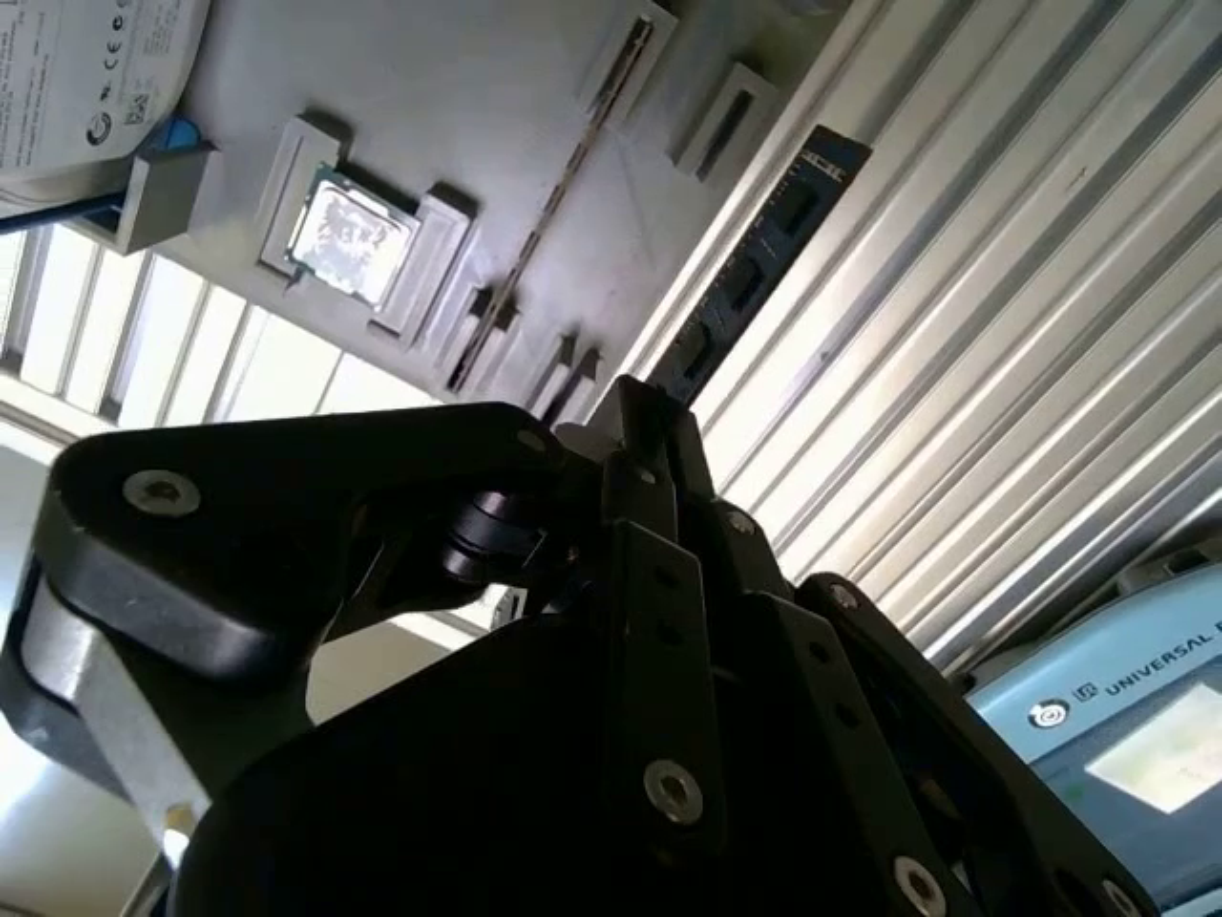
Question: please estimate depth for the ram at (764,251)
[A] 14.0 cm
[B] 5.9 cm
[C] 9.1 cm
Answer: [A]

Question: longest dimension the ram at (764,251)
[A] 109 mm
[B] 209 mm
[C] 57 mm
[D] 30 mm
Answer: [C]

